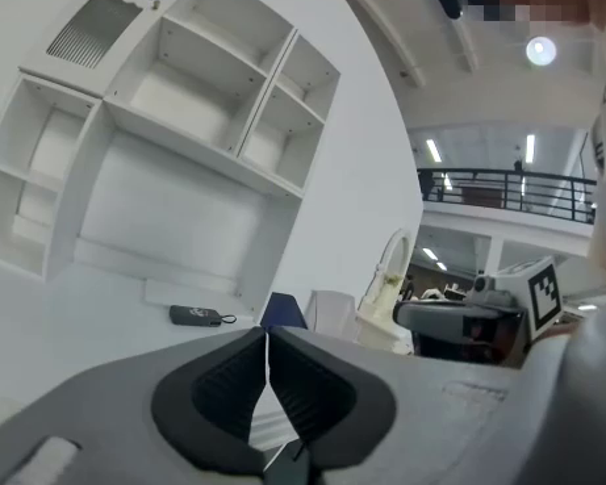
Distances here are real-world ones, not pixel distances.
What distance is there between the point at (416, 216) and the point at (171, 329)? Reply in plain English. As the crow flies, the point at (416, 216) to the point at (171, 329) is 2.48 m.
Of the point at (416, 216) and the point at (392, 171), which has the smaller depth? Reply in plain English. Out of the point at (416, 216) and the point at (392, 171), closest to the camera is the point at (392, 171).
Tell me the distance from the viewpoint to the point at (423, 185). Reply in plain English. Measured from the camera, the point at (423, 185) is 4.67 m away.
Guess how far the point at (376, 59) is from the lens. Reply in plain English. The camera's distance to the point at (376, 59) comes out to 1.30 m.
